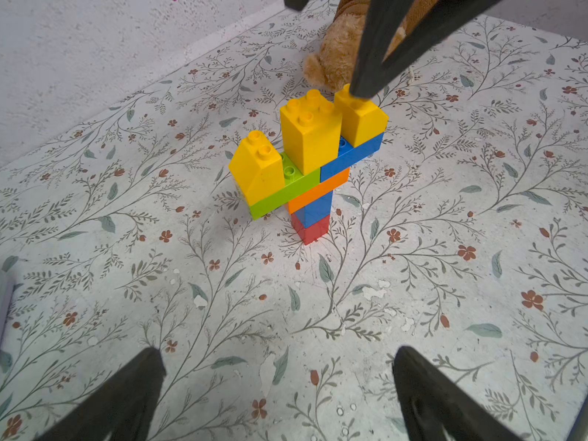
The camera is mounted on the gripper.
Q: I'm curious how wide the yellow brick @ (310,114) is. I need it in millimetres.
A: 39
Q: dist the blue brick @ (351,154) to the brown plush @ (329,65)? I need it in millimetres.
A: 247
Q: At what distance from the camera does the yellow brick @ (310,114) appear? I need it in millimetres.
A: 143
